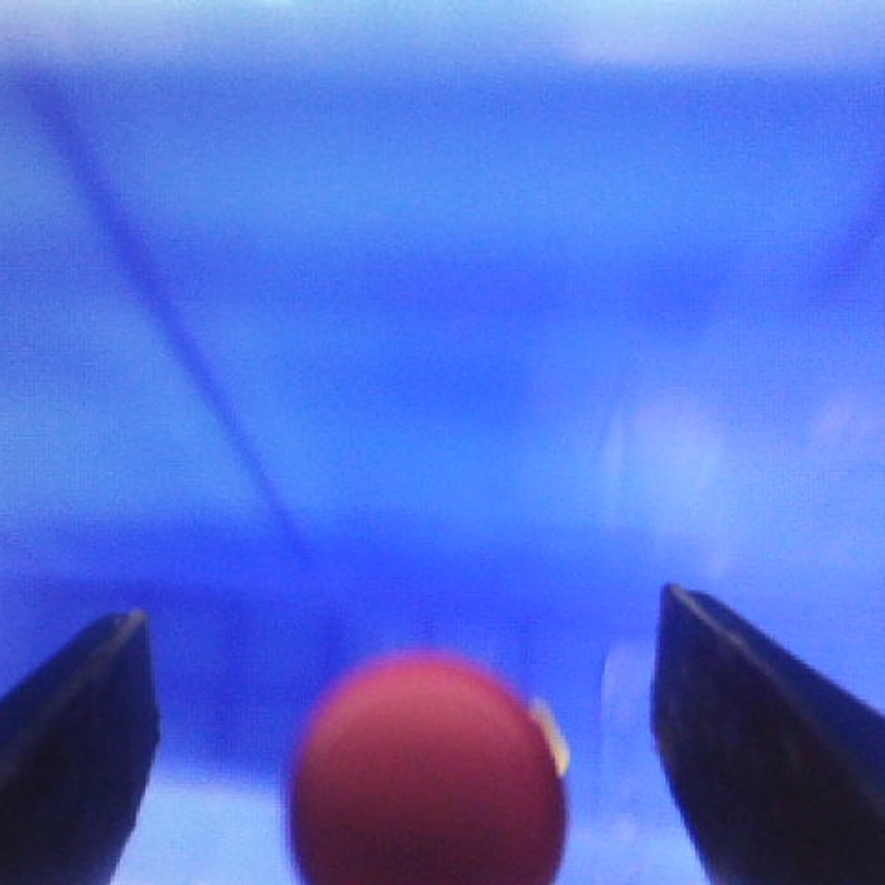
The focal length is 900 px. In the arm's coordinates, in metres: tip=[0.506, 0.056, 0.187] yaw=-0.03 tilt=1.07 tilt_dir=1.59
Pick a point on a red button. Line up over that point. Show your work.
Red button: pixel (428, 771)
Spot straight below the gripper: (416, 720)
Offset right in the picture ≈ 0.001 m
Offset up in the picture ≈ -0.007 m
Picture right, in the arm's axes = (cos(yaw), sin(yaw)) = (cos(-0.03), sin(-0.03)) = (1.000, -0.030)
Picture up, in the arm's axes = (-sin(yaw), cos(yaw)) = (0.030, 1.000)
Move = offset right × picture right + offset up × picture up = 0.001 × (1.000, -0.030) + (-0.007) × (0.030, 1.000) = (0.001, -0.007) m
Target = tip + move = (0.506, 0.056) + (0.001, -0.007) = (0.507, 0.049) m
Distance to move = √(0.001² + (-0.007)²) = 0.007 m
Lined up before the move (within 0.02 m)? 0.007 < 0.02, so yes
